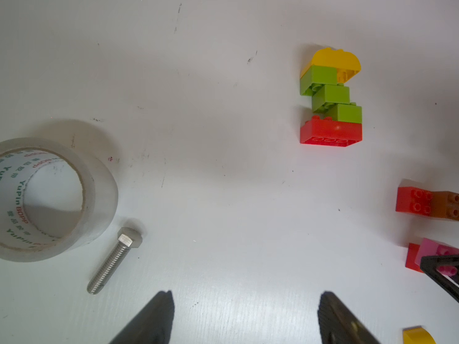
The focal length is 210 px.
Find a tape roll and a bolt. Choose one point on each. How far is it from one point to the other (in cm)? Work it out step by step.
Tape roll: at (19, 165), depth ≈ 18.7 cm
Bolt: at (130, 237), depth ≈ 20.3 cm
Difference in the image plane ≈ 11.3 cm
Depth difference = 20.3 - 18.7 = 1.6 cm
Straight-line distance = sqrt(difference in the image plane^2 + depth difference^2) = sqrt(11.3^2 + 1.6^2) = 11.4 cm
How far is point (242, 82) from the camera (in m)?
0.253
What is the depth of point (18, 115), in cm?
20.8
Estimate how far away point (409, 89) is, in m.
0.297
